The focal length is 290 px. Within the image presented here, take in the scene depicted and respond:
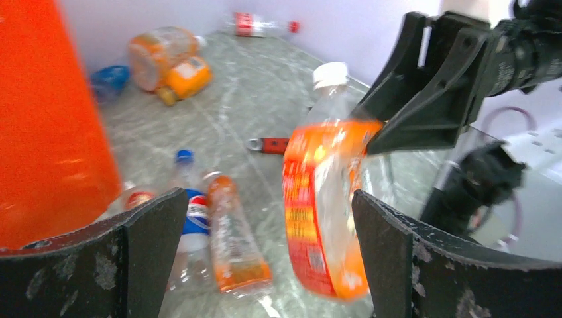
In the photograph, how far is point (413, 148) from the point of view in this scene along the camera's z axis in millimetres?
260

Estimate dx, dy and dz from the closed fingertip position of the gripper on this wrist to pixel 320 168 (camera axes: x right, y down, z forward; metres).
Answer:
(0.036, -0.012, 0.064)

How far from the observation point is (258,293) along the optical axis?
1.323 feet

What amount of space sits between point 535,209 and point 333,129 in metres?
0.619

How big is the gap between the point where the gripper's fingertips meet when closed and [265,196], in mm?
360

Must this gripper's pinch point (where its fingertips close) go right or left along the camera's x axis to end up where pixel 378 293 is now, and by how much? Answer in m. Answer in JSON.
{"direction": "right", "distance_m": 0.044}

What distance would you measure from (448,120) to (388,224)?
19.5 centimetres

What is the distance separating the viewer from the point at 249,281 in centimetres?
37.4

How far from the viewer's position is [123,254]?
9.0cm

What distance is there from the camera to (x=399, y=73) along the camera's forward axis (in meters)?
0.274

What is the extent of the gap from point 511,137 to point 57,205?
0.659m

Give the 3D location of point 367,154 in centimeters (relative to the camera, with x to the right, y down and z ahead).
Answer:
(7.8, -0.5, 25.5)

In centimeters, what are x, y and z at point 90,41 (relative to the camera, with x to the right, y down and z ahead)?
(-38.6, -24.3, 57.6)

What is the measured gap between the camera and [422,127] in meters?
0.248

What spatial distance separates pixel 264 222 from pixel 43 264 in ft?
1.385

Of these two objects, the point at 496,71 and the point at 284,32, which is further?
the point at 284,32

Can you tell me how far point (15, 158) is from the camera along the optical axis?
277 millimetres

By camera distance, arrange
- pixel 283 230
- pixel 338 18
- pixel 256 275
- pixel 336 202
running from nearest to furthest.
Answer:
pixel 336 202
pixel 256 275
pixel 283 230
pixel 338 18

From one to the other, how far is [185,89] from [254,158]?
206 millimetres

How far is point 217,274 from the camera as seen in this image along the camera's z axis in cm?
36.0

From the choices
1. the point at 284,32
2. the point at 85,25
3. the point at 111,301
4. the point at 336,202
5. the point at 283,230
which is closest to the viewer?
the point at 111,301

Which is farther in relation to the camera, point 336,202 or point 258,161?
point 258,161

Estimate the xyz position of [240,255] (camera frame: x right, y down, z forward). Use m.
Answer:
(-0.054, 0.130, 0.391)

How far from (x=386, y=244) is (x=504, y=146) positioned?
18.43 inches

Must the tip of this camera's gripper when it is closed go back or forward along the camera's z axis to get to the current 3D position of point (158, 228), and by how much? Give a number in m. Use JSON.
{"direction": "back", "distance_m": 0.035}

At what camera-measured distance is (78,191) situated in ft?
1.224

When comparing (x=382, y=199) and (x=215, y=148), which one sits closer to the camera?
(x=382, y=199)
